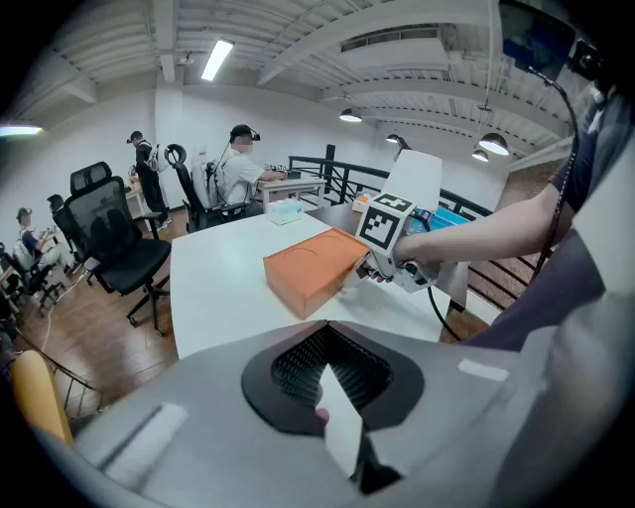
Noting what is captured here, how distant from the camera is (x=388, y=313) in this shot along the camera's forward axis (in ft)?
1.068

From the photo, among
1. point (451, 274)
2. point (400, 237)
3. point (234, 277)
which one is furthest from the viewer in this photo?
point (451, 274)

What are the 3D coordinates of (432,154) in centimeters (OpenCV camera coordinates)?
(322.7, -283.8, 326.5)

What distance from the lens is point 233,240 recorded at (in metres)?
0.500

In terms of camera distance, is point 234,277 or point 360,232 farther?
point 234,277

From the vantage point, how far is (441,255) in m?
0.197

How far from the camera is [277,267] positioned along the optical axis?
1.057 ft

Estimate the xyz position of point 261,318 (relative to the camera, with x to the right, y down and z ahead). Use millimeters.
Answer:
(-122, 139, 286)

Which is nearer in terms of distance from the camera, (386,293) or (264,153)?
(386,293)

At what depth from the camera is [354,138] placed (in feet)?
12.653

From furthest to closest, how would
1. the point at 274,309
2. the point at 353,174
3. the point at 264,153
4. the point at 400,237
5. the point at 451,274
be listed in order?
the point at 353,174, the point at 264,153, the point at 451,274, the point at 274,309, the point at 400,237

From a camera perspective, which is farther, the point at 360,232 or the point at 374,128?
the point at 374,128

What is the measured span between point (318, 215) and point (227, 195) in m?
0.965

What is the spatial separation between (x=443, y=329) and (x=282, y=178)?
1652mm

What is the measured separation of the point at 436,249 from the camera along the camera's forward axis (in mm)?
197

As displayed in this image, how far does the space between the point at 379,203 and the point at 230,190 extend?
1360mm

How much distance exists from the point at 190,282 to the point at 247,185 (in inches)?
45.84

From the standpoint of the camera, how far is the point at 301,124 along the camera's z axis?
3.047 m

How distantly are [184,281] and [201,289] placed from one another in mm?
74

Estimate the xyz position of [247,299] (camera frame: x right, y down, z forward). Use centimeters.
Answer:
(-16.9, 10.9, 32.0)

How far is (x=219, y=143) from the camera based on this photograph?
95.31 inches

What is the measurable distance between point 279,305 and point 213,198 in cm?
130.8

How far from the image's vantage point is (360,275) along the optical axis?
0.923ft
